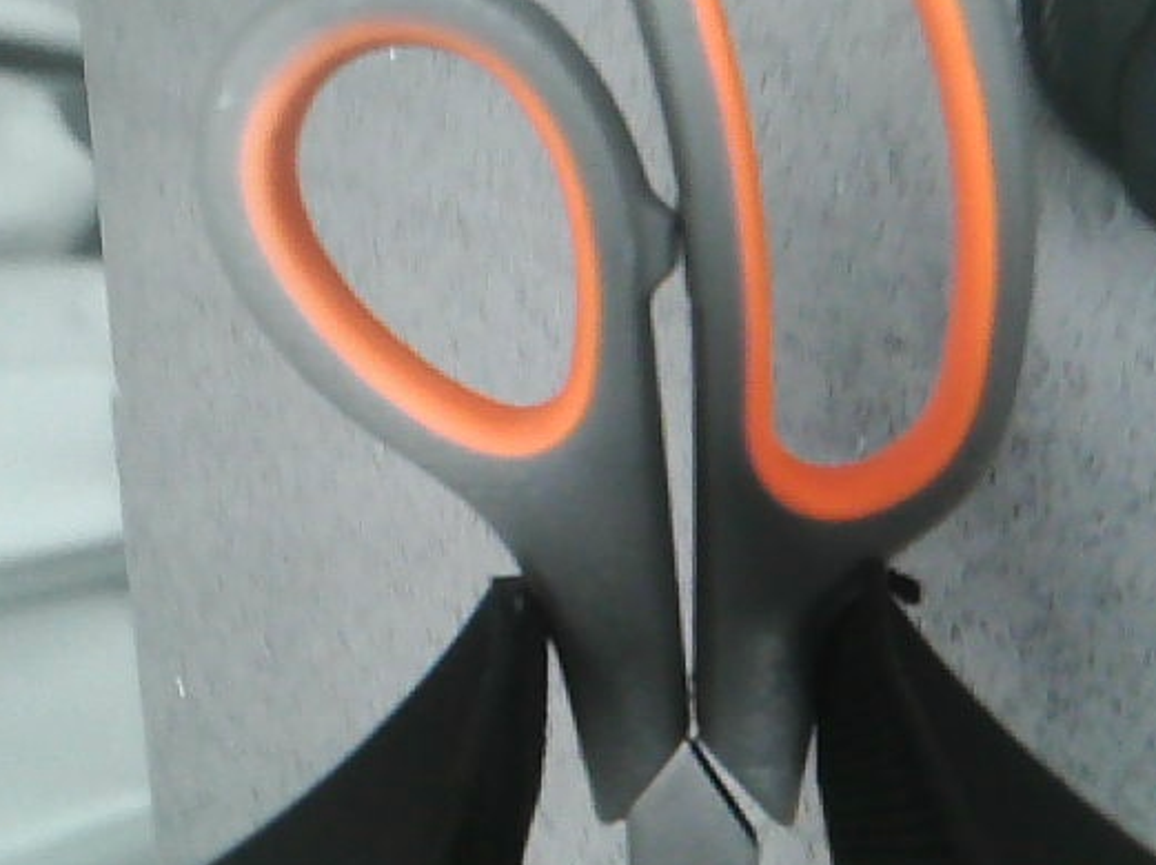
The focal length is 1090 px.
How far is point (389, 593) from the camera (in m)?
0.41
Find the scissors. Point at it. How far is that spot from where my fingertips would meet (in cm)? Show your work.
Where the fingertips would meet: at (689, 663), depth ≈ 11.6 cm
Scissors: at (566, 473), depth ≈ 10.4 cm
Forward = object depth − fingertip depth = 10.4 − 11.6 = -1.2 cm
Right of the fingertips ≈ -1.2 cm
Down from the fingertips ≈ -2.2 cm
Distance = √(forward² + right² + down²) = √((-1.2)² + (-1.2)² + (-2.2)²) = 2.8 cm
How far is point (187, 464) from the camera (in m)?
0.47
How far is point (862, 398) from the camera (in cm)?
32.9
